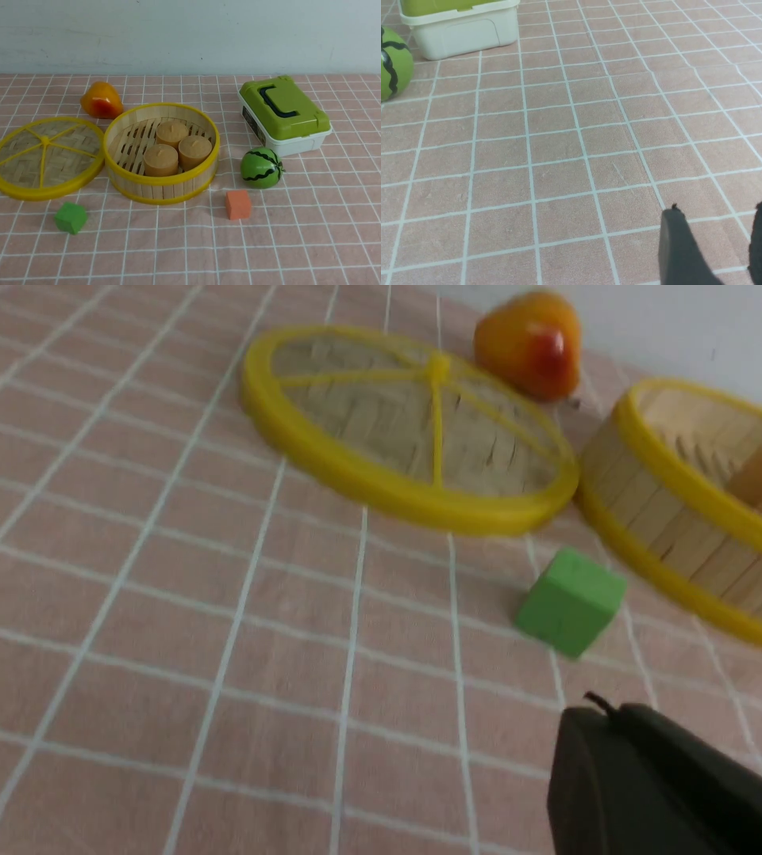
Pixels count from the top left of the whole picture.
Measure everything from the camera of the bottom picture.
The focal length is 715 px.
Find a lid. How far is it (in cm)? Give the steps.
Position in the image: (410, 428)
Opposite edges: (243, 360), (571, 497)
Span in pixels = √((571 − 243)² + (497 − 360)²) = 355 px
Physical span ≈ 20.7 cm
Distance from the camera = focal length × physical span / span in pixels = 715 × 20.7 / 355 = 41.7 cm
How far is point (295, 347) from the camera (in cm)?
43.4
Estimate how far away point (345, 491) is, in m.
0.37
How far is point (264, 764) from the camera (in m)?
0.24
